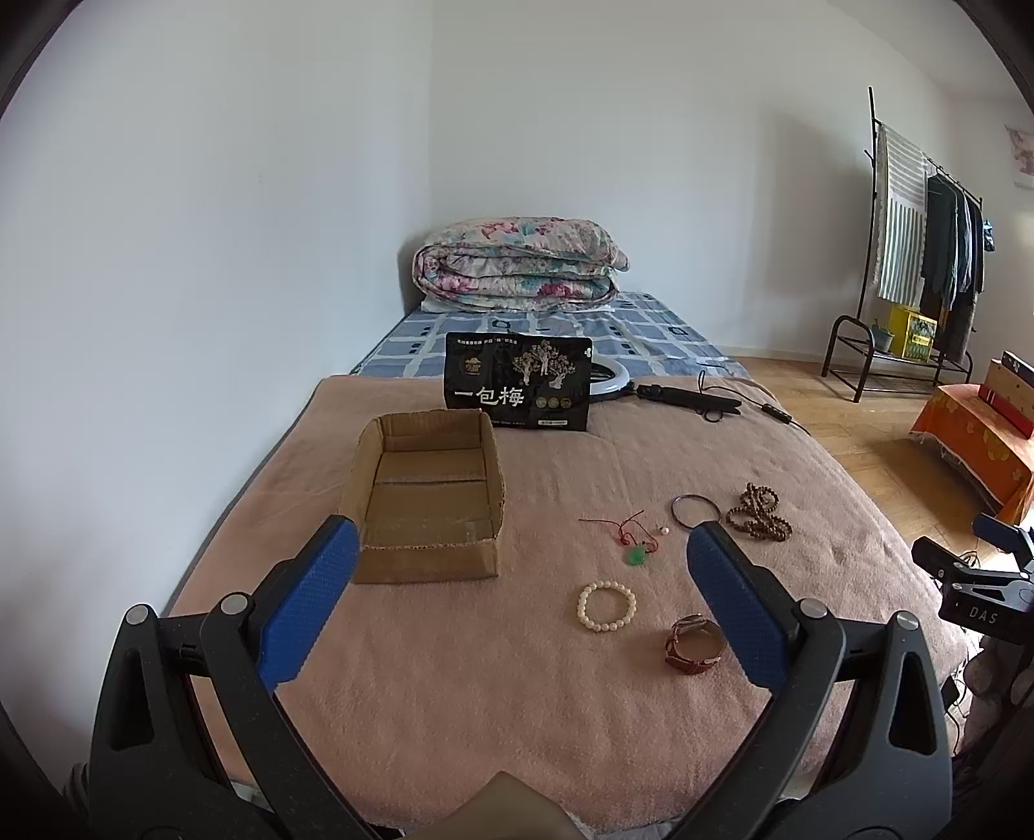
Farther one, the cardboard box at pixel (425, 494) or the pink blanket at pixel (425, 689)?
cardboard box
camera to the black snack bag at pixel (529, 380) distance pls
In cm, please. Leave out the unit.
63.5
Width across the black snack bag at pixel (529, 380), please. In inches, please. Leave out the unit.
5.8
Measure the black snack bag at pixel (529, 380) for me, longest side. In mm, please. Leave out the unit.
234
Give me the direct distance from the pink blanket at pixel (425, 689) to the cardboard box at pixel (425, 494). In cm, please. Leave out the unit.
26.1
